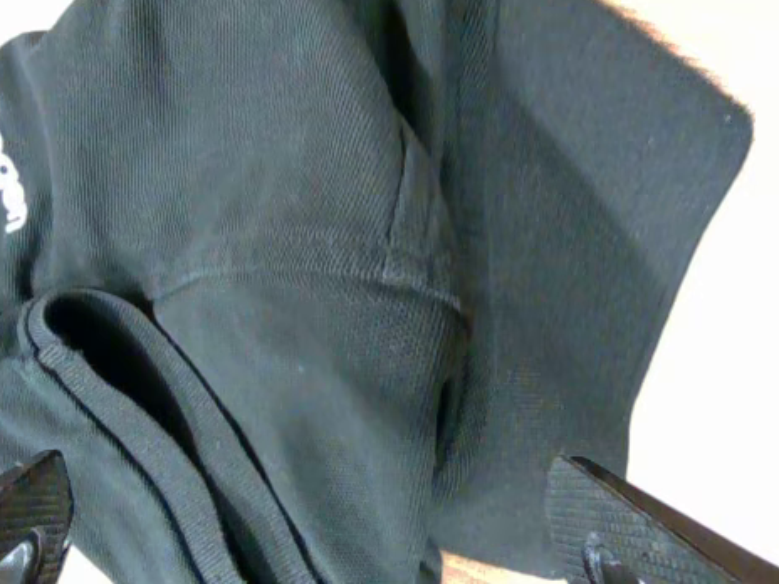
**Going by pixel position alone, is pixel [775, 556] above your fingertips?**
no

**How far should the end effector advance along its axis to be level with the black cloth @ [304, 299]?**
4.9 cm

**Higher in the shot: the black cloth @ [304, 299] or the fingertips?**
the black cloth @ [304, 299]

